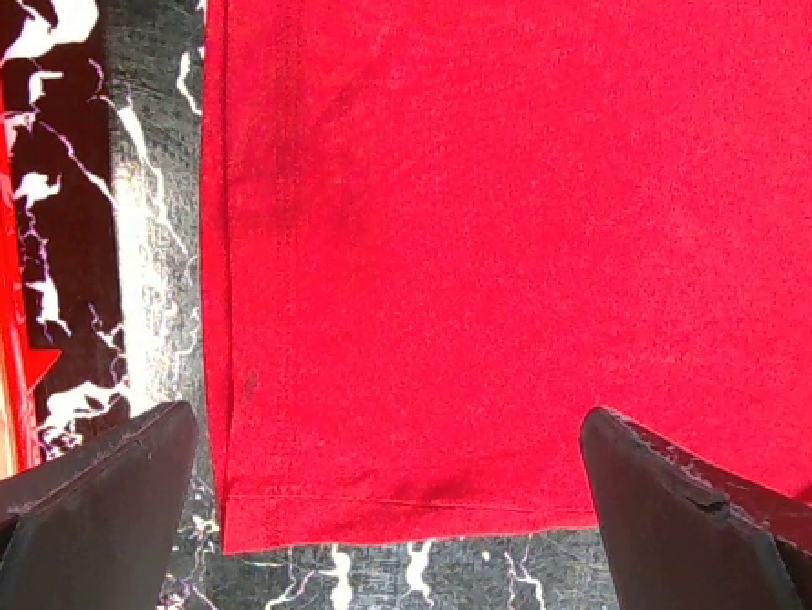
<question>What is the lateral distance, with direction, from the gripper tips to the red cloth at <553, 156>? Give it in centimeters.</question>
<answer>About 6.0 centimeters right.</answer>
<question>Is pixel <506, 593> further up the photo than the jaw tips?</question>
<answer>No.</answer>
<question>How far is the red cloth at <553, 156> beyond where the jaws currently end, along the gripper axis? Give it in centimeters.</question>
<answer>Estimated 14.4 centimeters.</answer>
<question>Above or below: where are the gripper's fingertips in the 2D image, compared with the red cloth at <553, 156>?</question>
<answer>The gripper's fingertips appear below the red cloth at <553, 156> in the 2D image.</answer>
